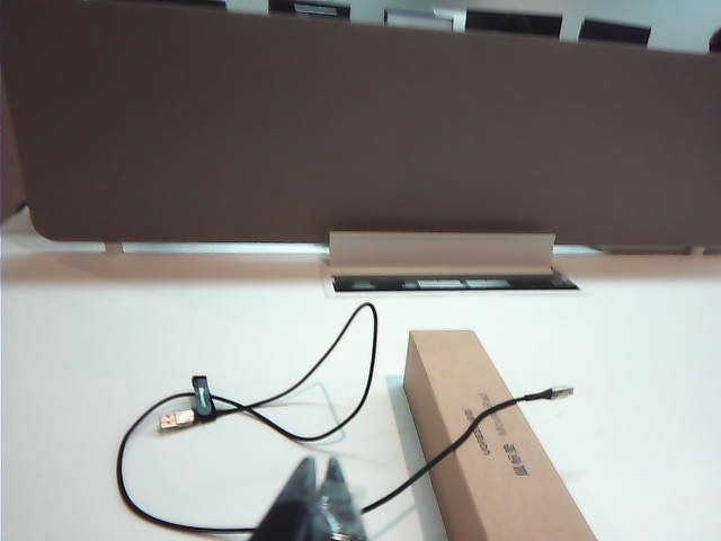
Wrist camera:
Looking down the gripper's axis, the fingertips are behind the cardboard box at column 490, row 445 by 19.2 cm.
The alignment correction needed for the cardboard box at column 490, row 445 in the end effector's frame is 9.2 cm right and 20.2 cm down.
